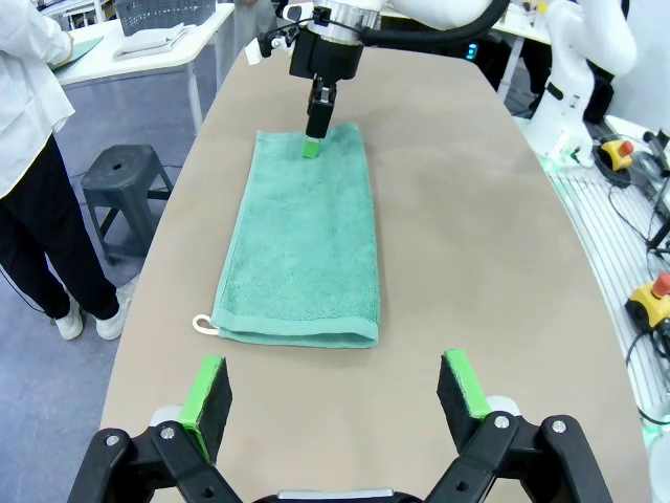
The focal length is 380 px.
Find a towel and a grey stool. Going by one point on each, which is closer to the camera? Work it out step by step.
Towel: at (305, 242), depth ≈ 45.3 cm
Grey stool: at (121, 177), depth ≈ 120.4 cm
Depths: 45.3 < 120.4
Closer to the camera: towel
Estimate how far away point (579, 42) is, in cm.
60.7
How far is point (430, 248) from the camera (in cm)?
46.0
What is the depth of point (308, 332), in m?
0.368
